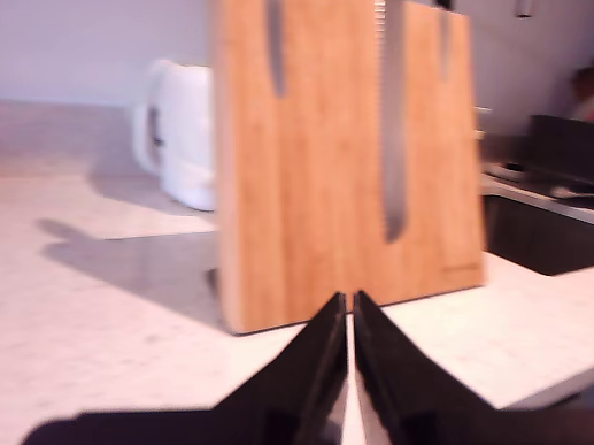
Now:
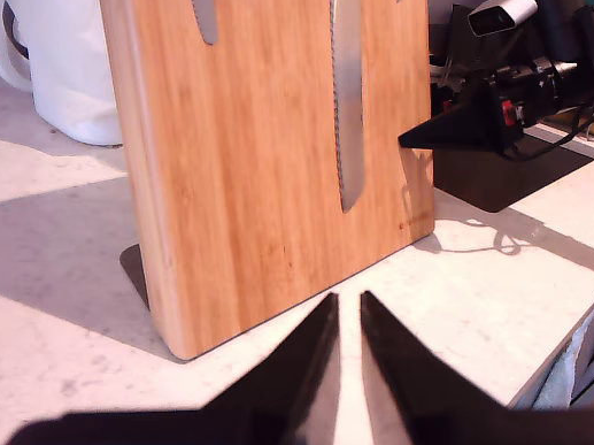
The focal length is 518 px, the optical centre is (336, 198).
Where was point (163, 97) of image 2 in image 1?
[240, 128]
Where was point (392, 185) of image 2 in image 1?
[436, 232]
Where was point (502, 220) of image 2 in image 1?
[558, 282]
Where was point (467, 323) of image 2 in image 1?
[496, 344]
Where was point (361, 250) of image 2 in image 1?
[405, 283]
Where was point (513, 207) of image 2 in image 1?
[573, 274]
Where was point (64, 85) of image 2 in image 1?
[184, 159]
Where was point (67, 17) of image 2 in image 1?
[191, 109]
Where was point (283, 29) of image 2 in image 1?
[334, 93]
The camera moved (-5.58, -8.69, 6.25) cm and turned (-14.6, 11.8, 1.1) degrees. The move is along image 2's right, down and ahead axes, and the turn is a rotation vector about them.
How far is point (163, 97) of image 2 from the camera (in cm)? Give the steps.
Same point in image 1: (240, 128)
Lens distortion: small
With the camera's turn undone = (240, 128) rotated by (14.6, -11.8, -1.1) degrees = (108, -21)
Disparity in y = -21 - 97 = -118 px
Pixels from centre = -21 - 198 = -219 px
Depth = (focal length * move down - pixels from centre * move ahead) / disparity = (518 * (-8.69) - (-219) * 6.25) / (-118) = (-4501.42 - (-1368.75)) / (-118) = -3132.67 / (-118) = 26.5 cm
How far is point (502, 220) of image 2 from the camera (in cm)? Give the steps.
Same point in image 1: (558, 282)
Lens distortion: small
With the camera's turn undone = (558, 282) rotated by (14.6, -11.8, -1.1) degrees = (439, 145)
Disparity in y = 145 - 220 = -75 px
Pixels from centre = 145 - 198 = -53 px
Depth = (focal length * move down - pixels from centre * move ahead) / disparity = (518 * (-8.69) - (-53) * 6.25) / (-75) = (-4501.42 - (-331.25)) / (-75) = -4170.17 / (-75) = 55.6 cm
